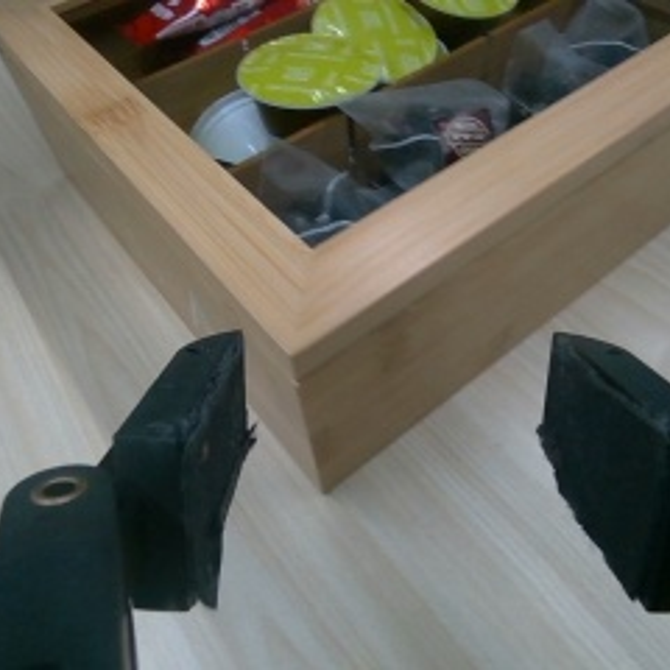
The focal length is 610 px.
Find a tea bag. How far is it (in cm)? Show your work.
Position in the image: (434, 121)
Edge pixels: (371, 150), (485, 84)
Size in the image = √((485 − 371)² + (150 − 84)²) = 132 px
Physical size ≈ 4.4 cm
Depth = focal length × physical size ÷ size in the image = 610 × 4.4 ÷ 132 = 20.3 cm
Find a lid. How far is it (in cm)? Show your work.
Position in the image: (308, 71)
Edge pixels: (238, 71), (378, 71)
Size in the image = 378 − 238 = 140 px
Physical size ≈ 5.1 cm
Depth = focal length × physical size ÷ size in the image = 610 × 5.1 ÷ 140 = 22.2 cm
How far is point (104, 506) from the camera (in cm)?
6.3
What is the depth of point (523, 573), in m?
0.190
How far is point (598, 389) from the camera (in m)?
0.084
